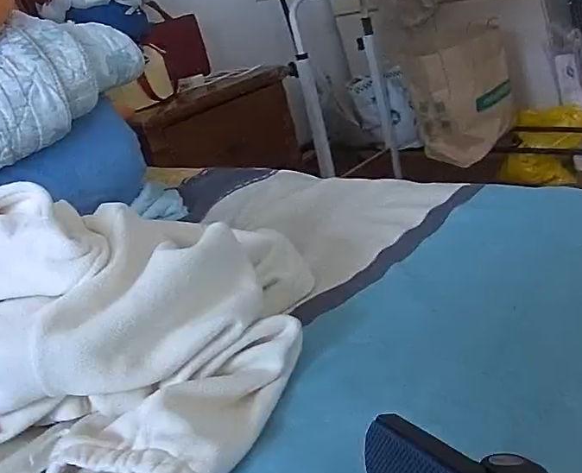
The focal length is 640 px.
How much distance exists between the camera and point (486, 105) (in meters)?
1.664

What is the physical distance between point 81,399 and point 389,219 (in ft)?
1.323

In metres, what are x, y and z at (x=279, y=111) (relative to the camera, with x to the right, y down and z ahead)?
(-0.022, -0.296, 1.527)

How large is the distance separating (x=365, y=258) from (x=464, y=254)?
0.335 feet

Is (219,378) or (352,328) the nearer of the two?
(219,378)

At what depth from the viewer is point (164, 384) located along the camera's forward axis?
1.482ft

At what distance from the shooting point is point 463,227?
668 mm

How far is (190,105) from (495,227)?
0.854 m

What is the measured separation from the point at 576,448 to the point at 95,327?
32.6 centimetres

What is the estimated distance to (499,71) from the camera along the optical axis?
168.7 cm

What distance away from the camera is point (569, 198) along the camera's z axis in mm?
663

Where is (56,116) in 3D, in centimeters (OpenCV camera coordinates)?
(-28.7, -15.3, 76.0)

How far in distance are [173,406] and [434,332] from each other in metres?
0.214

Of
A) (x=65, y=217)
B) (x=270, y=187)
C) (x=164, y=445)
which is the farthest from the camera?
(x=270, y=187)

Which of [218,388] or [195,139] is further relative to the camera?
[195,139]

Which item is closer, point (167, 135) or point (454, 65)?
point (167, 135)

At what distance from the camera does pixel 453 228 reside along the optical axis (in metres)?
0.669

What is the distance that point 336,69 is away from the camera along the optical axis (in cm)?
198.8

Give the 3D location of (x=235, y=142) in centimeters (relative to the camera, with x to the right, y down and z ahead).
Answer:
(-12.0, -20.8, 142.9)

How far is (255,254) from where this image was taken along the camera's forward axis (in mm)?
596

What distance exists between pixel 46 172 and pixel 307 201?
339 millimetres

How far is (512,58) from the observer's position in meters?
1.903

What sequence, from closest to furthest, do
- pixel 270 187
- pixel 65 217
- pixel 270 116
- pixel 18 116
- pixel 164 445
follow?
pixel 164 445, pixel 65 217, pixel 18 116, pixel 270 187, pixel 270 116
